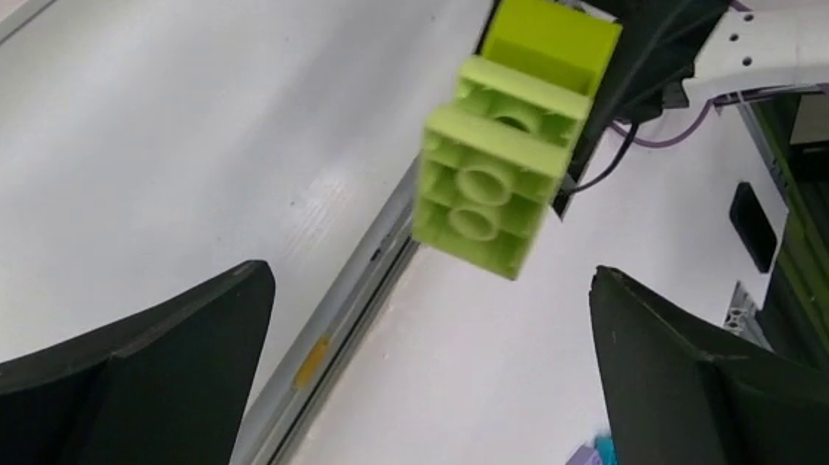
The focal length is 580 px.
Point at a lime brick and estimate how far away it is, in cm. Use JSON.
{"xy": [544, 38], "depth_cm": 15.5}
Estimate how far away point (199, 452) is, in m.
0.107
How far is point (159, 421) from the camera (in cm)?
9.3
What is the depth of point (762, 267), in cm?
91.6
